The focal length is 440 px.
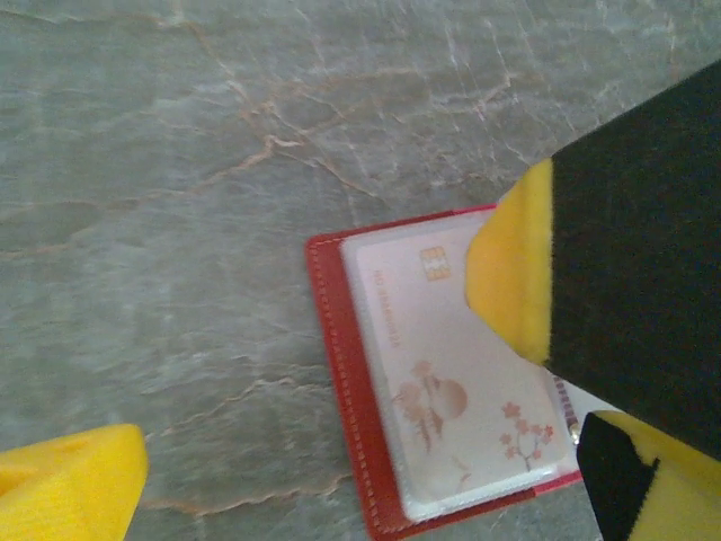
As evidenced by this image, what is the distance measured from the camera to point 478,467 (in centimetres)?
14.6

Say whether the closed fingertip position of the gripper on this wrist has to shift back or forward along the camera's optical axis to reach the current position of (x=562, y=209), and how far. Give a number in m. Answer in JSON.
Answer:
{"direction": "back", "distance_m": 0.023}

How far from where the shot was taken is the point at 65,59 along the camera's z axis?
0.170 meters

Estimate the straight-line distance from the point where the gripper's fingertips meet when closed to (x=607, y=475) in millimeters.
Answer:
48

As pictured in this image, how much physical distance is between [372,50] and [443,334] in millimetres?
122

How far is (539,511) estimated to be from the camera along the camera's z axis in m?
0.152

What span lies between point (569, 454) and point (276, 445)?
0.099 metres

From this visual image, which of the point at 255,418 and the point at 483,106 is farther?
the point at 483,106

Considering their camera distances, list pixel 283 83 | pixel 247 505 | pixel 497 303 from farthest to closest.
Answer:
1. pixel 283 83
2. pixel 247 505
3. pixel 497 303

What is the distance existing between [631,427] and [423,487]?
79 millimetres

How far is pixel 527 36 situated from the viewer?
19.6cm

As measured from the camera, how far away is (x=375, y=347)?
0.152 m

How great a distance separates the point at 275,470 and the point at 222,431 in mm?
22

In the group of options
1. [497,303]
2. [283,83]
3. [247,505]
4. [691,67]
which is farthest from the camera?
[691,67]

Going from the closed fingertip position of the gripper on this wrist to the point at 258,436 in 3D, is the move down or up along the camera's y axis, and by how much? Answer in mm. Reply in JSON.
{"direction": "down", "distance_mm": 21}

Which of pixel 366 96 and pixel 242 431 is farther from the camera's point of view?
pixel 366 96

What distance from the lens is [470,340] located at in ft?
0.509

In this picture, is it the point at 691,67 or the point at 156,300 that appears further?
the point at 691,67

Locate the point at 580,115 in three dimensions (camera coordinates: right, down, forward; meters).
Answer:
(0.098, -0.068, 0.190)

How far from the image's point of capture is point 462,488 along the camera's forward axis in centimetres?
14.2

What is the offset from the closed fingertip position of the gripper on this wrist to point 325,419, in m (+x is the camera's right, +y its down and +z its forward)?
(-0.011, 0.016, 0.058)

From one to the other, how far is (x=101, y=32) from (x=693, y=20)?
26.4 centimetres

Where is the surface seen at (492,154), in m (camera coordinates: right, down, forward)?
(0.057, -0.048, 0.181)

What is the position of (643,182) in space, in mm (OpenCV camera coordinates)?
(40, -13, 62)

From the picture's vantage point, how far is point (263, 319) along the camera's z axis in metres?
0.157

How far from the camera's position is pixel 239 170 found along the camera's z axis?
16.8 cm

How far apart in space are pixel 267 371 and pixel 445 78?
0.139m
